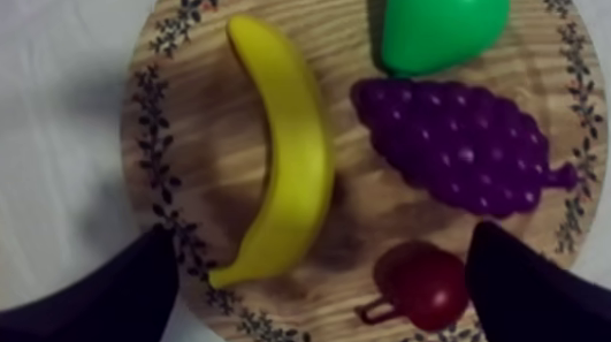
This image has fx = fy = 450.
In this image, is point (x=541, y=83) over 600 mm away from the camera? no
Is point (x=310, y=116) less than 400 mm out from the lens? yes
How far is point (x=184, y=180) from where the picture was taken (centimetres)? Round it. 26 cm
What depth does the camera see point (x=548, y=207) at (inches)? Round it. 11 in
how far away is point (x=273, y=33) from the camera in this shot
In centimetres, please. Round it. 23 cm
